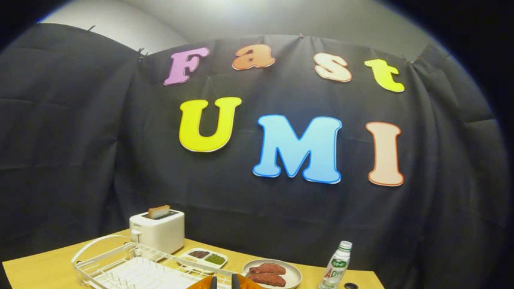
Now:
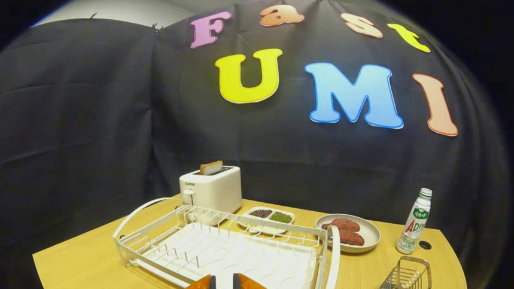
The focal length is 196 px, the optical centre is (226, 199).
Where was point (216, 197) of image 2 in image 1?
[159, 238]
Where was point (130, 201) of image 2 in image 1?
[86, 227]
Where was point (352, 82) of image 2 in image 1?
[299, 136]
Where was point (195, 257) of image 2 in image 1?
[133, 284]
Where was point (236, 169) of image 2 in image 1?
[181, 214]
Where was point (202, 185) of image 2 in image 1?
[147, 228]
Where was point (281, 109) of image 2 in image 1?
[229, 160]
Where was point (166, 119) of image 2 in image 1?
[128, 155]
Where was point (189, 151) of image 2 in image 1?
[144, 190]
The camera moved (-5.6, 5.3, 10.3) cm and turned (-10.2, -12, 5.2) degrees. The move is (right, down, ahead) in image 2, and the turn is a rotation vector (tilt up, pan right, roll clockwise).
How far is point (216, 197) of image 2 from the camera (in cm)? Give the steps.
Match in image 1: (159, 238)
Lens distortion: too large to triangulate
Depth ≈ 53.7 cm
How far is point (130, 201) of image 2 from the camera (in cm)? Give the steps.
Match in image 1: (86, 227)
Lens distortion: too large to triangulate
Depth ≈ 91.2 cm
